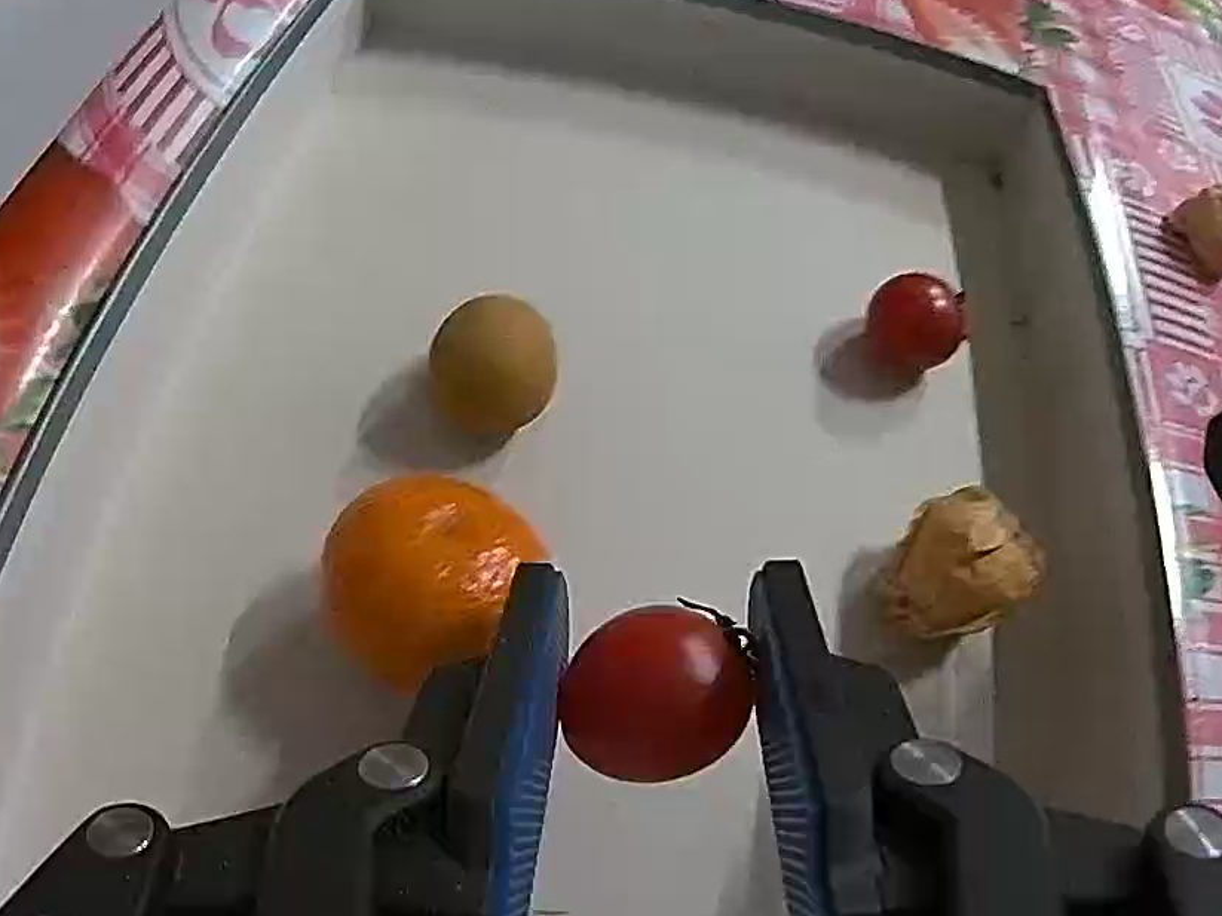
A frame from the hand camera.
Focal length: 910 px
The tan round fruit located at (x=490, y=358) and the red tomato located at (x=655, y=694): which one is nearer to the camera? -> the red tomato
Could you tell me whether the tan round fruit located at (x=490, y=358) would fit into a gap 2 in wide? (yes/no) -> Yes
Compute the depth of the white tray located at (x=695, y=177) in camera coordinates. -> Roughly 9.5 in.
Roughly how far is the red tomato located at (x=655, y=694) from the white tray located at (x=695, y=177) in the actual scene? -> 6.4 in or so.
